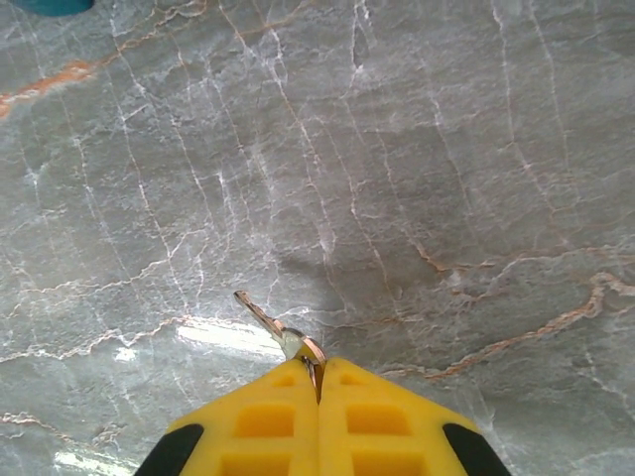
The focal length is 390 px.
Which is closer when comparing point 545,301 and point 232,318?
point 545,301

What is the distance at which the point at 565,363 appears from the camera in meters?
0.098

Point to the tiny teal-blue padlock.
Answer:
[48, 4]

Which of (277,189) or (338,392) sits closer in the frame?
(338,392)

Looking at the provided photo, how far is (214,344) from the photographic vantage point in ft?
0.395

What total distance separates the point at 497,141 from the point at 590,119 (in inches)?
0.81

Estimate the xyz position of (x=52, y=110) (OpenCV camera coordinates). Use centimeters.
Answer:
(-8.6, -4.0, 12.2)

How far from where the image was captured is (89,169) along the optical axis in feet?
0.400

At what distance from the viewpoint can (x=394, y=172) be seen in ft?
0.332

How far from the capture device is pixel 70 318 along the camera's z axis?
0.132 m

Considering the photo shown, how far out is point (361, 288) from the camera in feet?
0.352

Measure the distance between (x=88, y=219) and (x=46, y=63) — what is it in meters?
0.050

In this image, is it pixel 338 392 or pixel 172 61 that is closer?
pixel 338 392

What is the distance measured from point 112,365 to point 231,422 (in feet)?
0.284

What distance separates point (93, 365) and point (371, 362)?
0.096m

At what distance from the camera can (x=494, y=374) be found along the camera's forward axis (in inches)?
4.03

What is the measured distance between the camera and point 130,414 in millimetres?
132

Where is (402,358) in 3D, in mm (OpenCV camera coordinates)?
(22, 34, 108)
